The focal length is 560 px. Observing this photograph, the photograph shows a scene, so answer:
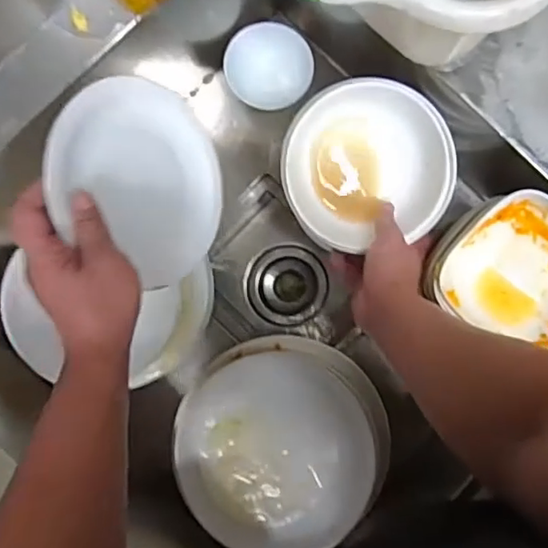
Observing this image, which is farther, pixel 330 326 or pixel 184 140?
pixel 330 326

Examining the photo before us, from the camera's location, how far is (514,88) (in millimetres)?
522

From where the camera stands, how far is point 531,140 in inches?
20.54

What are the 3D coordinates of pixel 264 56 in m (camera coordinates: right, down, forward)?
(-0.006, -0.279, 0.710)

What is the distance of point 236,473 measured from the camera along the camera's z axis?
0.687 metres

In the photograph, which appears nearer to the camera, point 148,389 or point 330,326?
point 148,389

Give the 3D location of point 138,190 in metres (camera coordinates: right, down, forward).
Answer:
(-0.123, -0.081, 0.560)

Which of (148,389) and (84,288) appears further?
(148,389)

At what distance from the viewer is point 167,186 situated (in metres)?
0.580

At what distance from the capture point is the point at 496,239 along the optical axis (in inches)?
22.29

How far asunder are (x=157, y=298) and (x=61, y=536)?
0.258 metres

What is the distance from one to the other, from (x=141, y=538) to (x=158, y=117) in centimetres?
43.6

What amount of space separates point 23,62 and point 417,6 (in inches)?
15.99

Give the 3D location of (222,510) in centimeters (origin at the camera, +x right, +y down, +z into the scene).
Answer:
(-5.1, 26.8, 67.6)

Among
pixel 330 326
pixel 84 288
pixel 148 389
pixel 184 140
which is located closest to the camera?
pixel 84 288

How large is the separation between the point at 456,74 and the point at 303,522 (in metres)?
0.534

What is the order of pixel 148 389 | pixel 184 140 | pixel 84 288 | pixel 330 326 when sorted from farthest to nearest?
pixel 330 326
pixel 148 389
pixel 184 140
pixel 84 288

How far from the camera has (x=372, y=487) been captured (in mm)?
613

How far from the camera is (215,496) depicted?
0.678 m

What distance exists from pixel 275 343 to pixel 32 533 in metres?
0.364

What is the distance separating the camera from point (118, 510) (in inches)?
16.63

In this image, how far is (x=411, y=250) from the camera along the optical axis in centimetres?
56.9

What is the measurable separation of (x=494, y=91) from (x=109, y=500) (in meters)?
0.485
